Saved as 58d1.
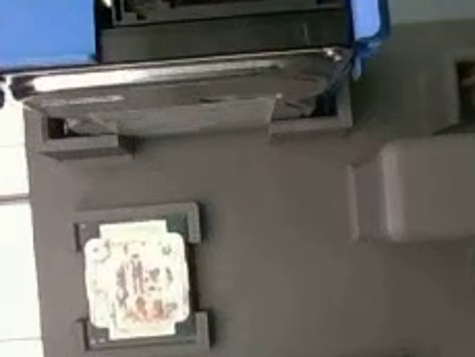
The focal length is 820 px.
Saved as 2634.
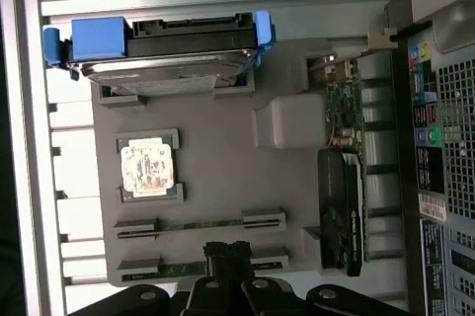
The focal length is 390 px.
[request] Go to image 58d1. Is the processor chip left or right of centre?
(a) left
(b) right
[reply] (a) left
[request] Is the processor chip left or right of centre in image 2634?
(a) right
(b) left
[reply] (b) left
